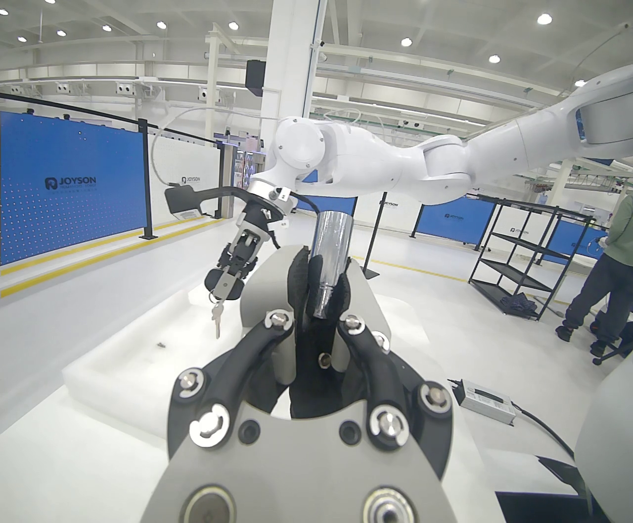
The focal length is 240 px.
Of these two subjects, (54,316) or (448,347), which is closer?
(54,316)

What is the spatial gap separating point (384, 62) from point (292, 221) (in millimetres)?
3895

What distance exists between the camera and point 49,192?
1564mm

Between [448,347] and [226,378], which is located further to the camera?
[448,347]

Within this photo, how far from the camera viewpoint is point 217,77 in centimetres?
514.2

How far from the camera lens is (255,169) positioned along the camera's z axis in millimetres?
4842

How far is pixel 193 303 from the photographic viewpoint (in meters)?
0.531

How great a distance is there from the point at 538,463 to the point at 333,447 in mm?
979

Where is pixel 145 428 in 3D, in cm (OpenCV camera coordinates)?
(-19.5, 20.0, 27.8)

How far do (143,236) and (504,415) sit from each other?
330.5 cm

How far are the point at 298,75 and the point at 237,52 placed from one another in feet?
6.916

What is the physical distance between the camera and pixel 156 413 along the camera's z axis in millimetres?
265

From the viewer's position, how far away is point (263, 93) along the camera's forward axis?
14.829 ft

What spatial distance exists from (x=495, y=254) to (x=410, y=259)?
2513mm

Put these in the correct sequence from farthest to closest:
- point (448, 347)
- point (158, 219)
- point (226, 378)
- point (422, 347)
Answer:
point (158, 219)
point (448, 347)
point (422, 347)
point (226, 378)

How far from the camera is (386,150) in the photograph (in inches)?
14.35

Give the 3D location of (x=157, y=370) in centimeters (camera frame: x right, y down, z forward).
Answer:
(-22.0, 15.8, 34.8)

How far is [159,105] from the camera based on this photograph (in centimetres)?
498.9

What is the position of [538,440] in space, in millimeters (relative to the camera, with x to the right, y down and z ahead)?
(1134, 836, 1014)

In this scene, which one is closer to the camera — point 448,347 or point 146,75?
point 448,347

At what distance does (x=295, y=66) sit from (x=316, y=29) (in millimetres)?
706

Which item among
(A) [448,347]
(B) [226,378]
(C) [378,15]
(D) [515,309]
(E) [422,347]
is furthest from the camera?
(C) [378,15]

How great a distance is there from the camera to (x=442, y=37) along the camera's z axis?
404.1 cm
